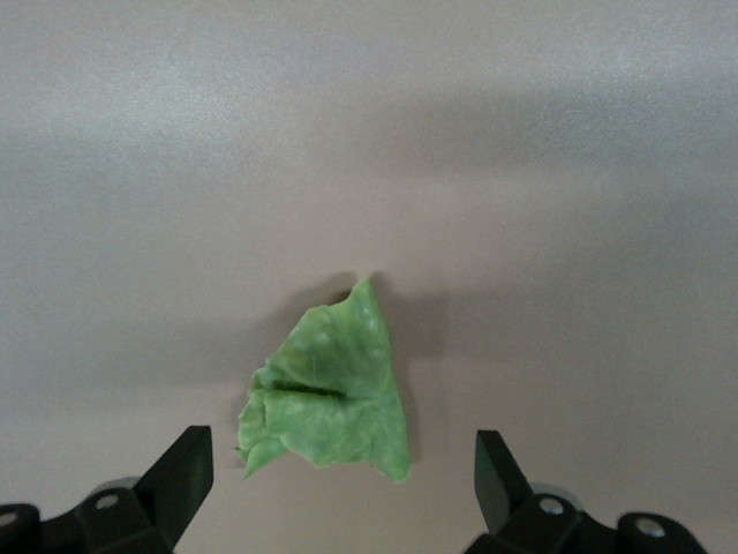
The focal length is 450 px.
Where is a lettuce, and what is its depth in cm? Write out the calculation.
Pixel: (328, 398)
Opposite edges: (251, 380), (396, 380)
Size in the image = 396 − 251 = 145 px
True size ≈ 7.6 cm
Depth = focal length × true size ÷ size in the image = 450 × 7.6 ÷ 145 = 23.6 cm
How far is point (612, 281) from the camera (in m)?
0.22
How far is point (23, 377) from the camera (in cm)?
23.9
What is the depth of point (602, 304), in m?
0.22
